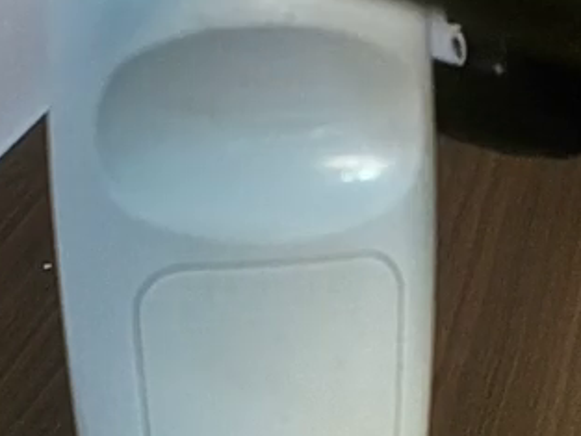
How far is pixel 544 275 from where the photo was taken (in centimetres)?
42.7

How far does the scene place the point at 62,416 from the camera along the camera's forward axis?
392mm

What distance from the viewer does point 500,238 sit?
0.457 meters

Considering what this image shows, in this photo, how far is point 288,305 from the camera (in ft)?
0.188

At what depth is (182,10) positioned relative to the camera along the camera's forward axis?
0.052 m

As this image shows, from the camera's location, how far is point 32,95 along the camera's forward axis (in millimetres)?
646

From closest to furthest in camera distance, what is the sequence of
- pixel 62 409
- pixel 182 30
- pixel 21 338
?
pixel 182 30
pixel 62 409
pixel 21 338

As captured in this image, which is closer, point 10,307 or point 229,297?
point 229,297

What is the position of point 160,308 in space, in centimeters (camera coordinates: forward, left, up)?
(5.7, 1.2, -0.8)

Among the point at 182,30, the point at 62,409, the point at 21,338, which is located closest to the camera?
the point at 182,30

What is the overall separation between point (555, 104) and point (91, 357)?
0.260 ft

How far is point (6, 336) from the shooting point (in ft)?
1.452

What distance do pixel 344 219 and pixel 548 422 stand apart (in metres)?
0.354

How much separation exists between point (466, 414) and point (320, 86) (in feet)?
1.156

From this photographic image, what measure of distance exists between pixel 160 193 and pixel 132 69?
0.038ft

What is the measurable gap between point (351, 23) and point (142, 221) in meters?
0.026

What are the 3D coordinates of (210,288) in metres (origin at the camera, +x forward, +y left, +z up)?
(0.056, 0.007, -0.006)

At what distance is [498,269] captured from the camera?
0.436m

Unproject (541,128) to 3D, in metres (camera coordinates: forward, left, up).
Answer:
(0.096, -0.041, 0.014)

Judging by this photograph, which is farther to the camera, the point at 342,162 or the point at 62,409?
the point at 62,409

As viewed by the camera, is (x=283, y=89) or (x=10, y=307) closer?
(x=283, y=89)

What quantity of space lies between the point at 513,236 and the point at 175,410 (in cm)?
43.6

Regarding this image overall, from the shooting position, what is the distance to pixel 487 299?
0.420 m
